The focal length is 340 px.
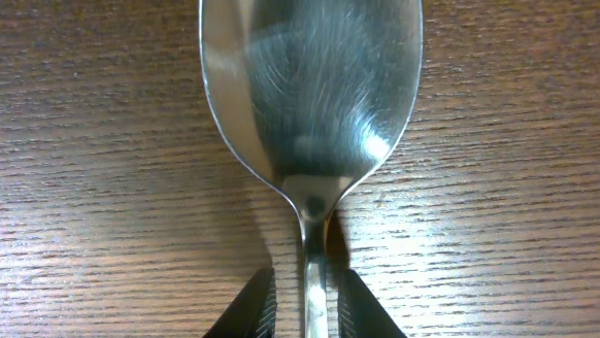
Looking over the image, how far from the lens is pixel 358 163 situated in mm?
77

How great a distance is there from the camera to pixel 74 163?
8.3 cm

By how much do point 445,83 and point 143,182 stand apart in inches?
3.01

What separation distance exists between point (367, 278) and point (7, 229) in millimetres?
101

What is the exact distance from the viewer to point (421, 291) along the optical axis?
0.329 ft

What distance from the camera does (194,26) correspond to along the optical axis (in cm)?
6.9

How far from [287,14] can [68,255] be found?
8.9 cm

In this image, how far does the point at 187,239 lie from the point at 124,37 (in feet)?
0.173

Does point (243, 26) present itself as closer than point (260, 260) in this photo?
Yes

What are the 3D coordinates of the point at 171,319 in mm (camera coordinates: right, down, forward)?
(-40, 48, 106)

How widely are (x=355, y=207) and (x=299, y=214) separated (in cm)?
1.5

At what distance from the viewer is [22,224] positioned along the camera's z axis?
0.298ft

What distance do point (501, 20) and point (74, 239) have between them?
11.9cm

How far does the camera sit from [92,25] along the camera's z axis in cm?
6.9

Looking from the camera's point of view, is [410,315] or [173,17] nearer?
[173,17]

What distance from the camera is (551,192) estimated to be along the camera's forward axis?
0.085m

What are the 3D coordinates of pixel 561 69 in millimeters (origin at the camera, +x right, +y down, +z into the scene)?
(58, -22, 72)

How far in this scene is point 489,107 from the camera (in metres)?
0.076

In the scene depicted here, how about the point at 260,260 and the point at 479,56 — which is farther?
the point at 260,260

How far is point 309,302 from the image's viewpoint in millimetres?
100

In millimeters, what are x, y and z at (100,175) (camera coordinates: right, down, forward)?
(-50, 2, 84)
